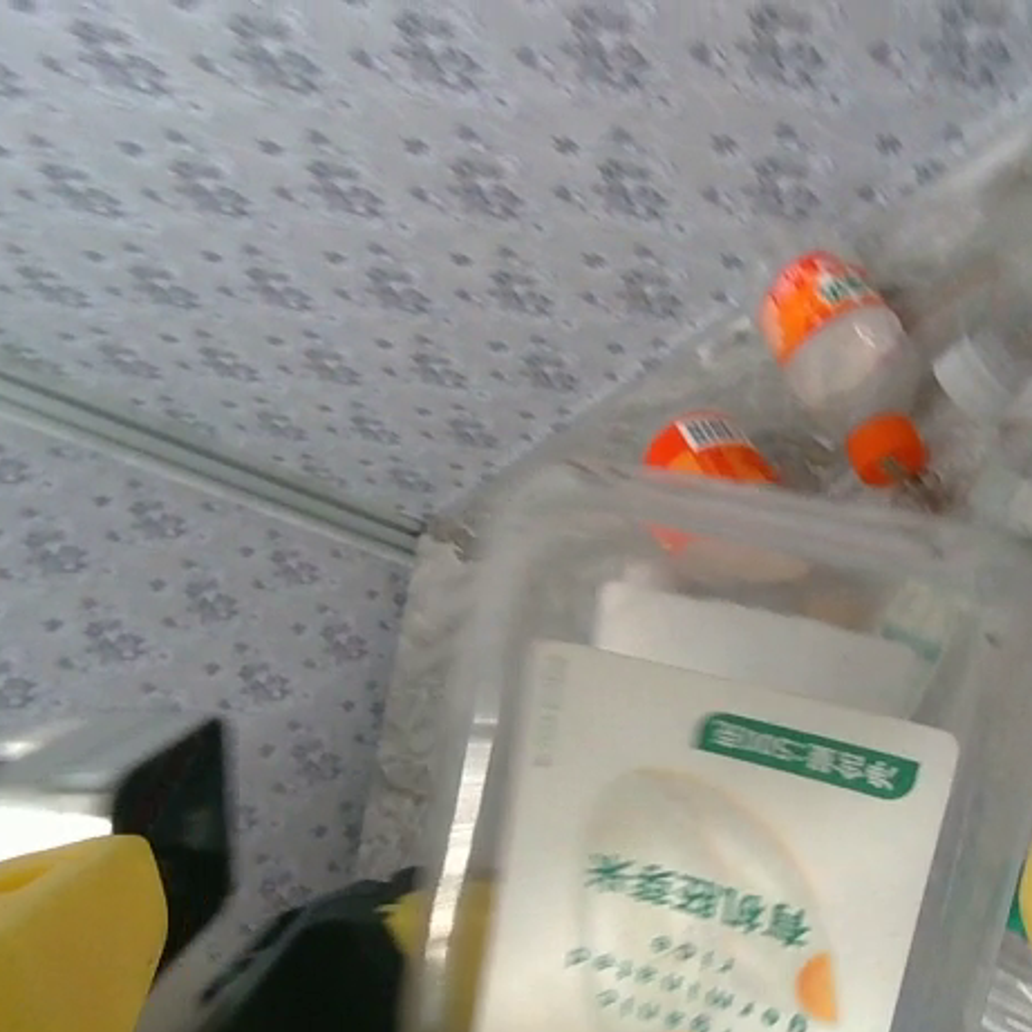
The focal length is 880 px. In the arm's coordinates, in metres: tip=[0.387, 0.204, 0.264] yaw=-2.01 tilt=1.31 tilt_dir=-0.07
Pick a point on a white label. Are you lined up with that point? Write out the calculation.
White label: at (721, 840)
Where the gripper would land if it went straight down: (911, 941)
Offset right in the image ≈ -0.014 m
Offset up in the image ≈ 0.014 m
Image right, in the arm's axes = (cos(yaw), sin(yaw)) = (cos(-2.01), sin(-2.01)) = (-0.425, -0.905)
Image up, in the arm's axes = (-sin(yaw), cos(yaw)) = (0.905, -0.425)
Move = offset right × image right + offset up × image up = -0.014 × (-0.425, -0.905) + 0.014 × (0.905, -0.425) = (0.019, 0.007) m
Goal = tip + move = (0.387, 0.204) + (0.019, 0.007) = (0.406, 0.211) m
Distance to move = √(0.019² + 0.007²) = 0.02025 m
Lined up (within 0.02 m)? 0.02025 ≥ 0.02, so no
